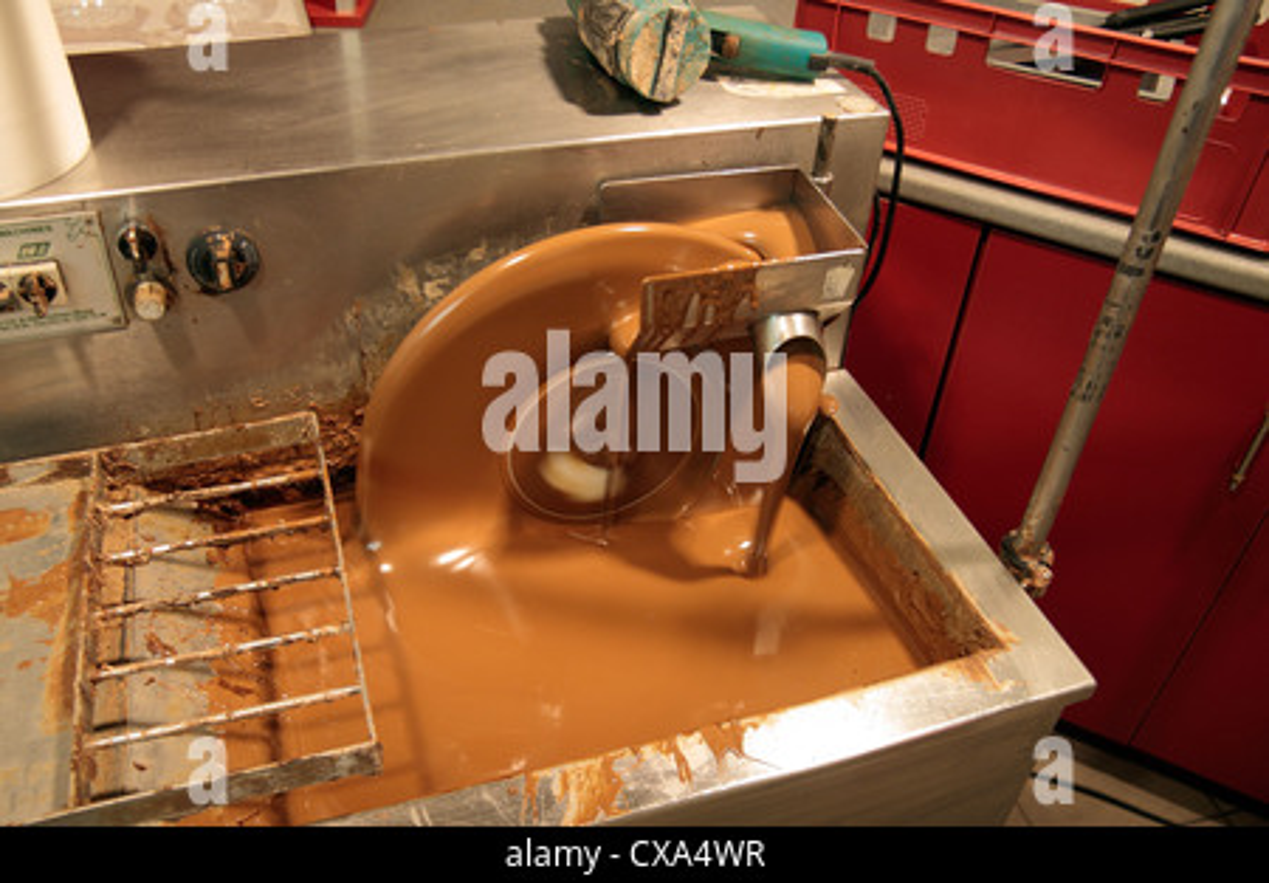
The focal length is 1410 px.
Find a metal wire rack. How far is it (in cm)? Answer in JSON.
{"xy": [210, 627], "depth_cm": 122.4}
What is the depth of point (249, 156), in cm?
120.0
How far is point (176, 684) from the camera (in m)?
1.155
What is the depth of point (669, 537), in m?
1.408
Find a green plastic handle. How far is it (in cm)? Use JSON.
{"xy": [762, 46], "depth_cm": 134.9}
